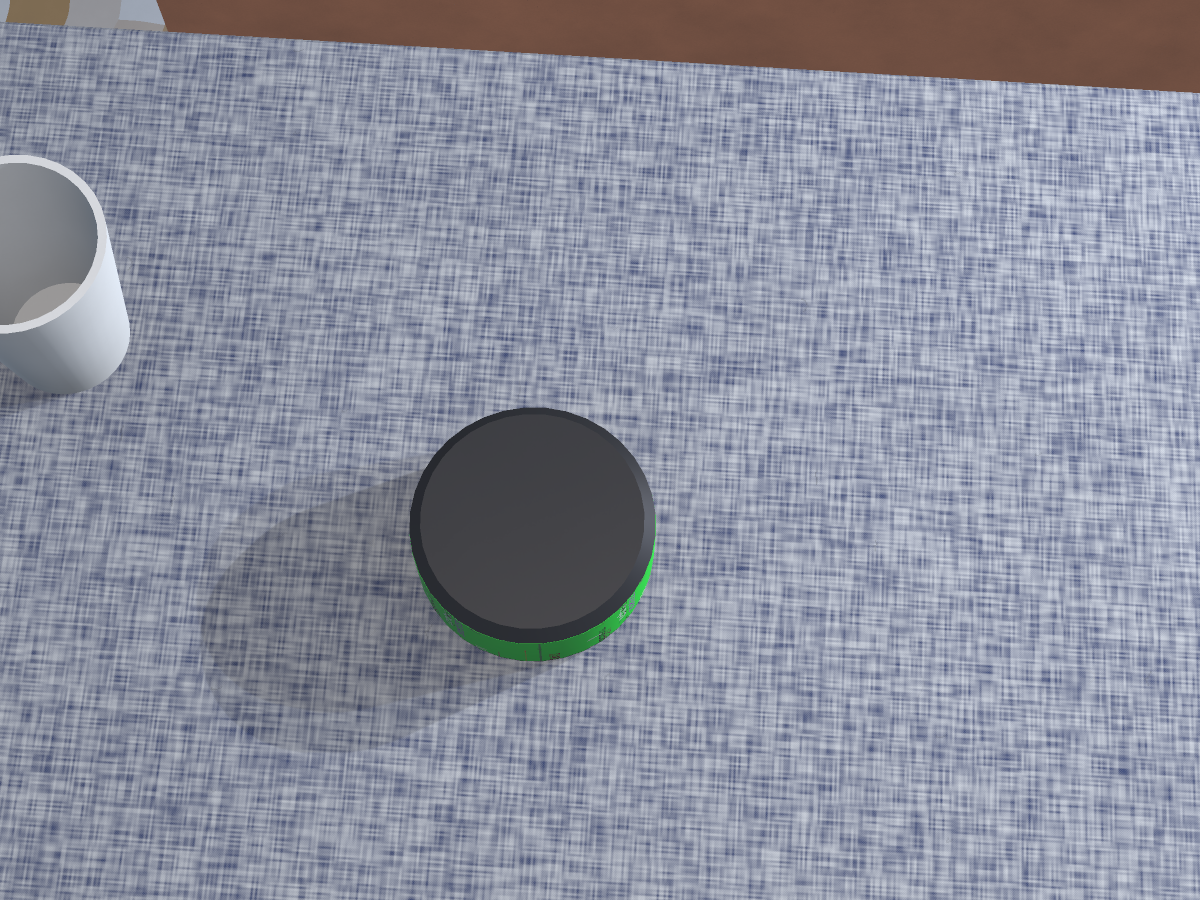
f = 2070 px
The camera is separated from the cup @ [49, 272] by 0.763 meters.
The can @ [533, 533] lies at roughly 0.707 meters from the camera.
The direct distance between the cup @ [49, 272] and the can @ [533, 533] works out to 0.211 meters.
The distance from the camera to the spot at [145, 190] is 0.788 meters.
The estimated depth of the spot at [449, 154] from the camera is 0.793 meters.
